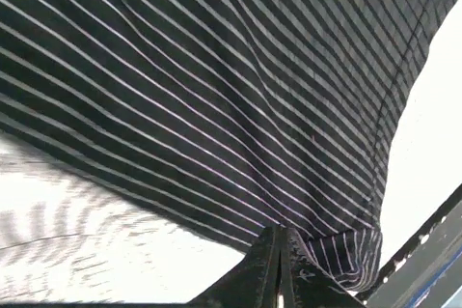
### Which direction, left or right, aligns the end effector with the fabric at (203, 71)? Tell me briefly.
Left.

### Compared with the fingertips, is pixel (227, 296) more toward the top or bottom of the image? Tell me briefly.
Pixel (227, 296) is nearer the bottom of the image than the fingertips.

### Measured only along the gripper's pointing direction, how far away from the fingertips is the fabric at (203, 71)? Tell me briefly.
Looks like 4.0 cm.

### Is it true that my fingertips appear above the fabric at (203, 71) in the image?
No.

